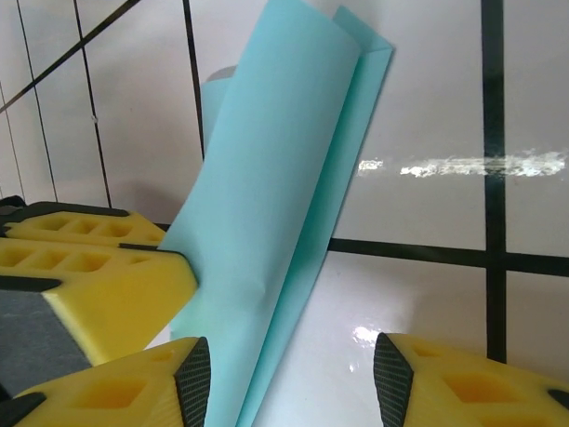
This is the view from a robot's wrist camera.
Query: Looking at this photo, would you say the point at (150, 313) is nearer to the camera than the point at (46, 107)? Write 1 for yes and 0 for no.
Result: 1
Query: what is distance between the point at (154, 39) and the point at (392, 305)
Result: roughly 138 millimetres
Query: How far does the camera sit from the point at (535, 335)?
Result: roughly 76 millimetres
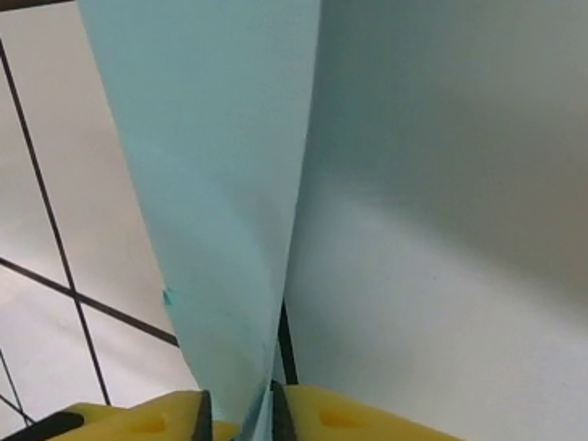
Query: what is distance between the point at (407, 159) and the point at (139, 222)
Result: roughly 89 millimetres
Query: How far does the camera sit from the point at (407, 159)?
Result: roughly 110 millimetres
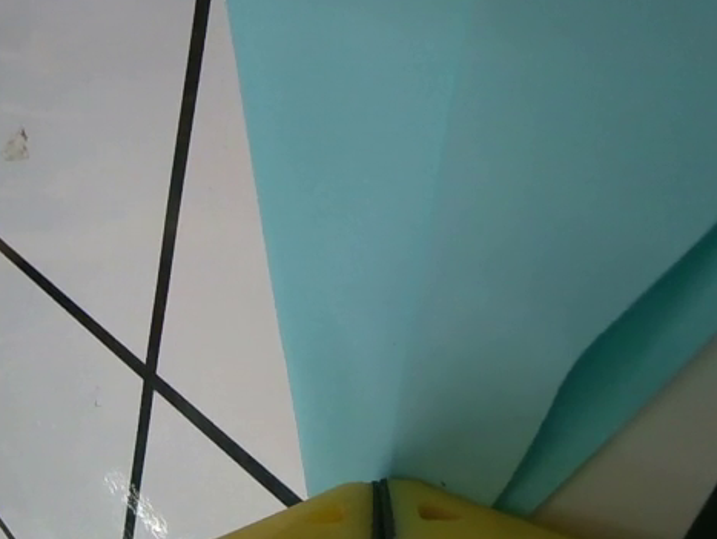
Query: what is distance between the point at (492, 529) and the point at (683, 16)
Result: roughly 60 millimetres
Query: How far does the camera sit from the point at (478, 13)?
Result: roughly 73 millimetres
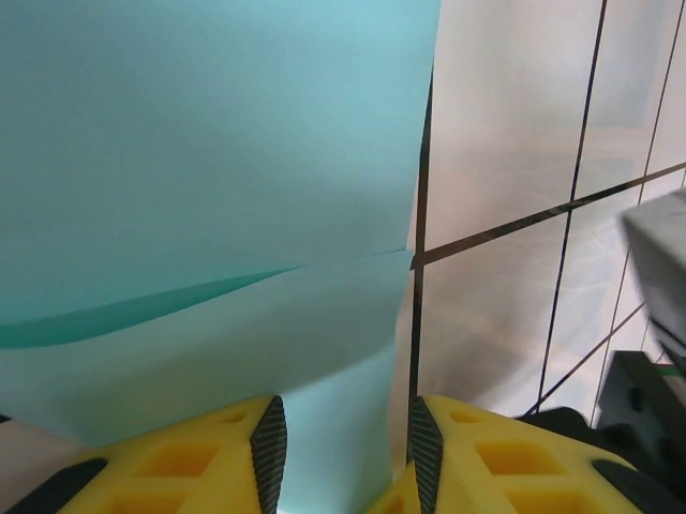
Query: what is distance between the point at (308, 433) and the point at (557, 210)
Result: roughly 132 millimetres
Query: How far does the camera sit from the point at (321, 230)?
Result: roughly 90 millimetres
